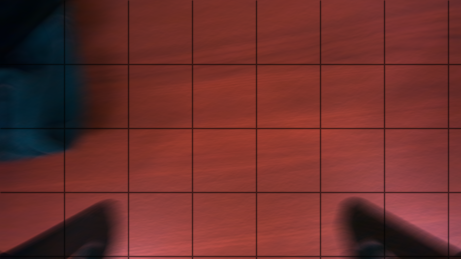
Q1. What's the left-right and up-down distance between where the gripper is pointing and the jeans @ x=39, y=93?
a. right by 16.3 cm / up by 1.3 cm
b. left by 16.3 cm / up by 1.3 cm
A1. b

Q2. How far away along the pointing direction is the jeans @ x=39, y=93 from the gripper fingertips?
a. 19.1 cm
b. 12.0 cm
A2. b

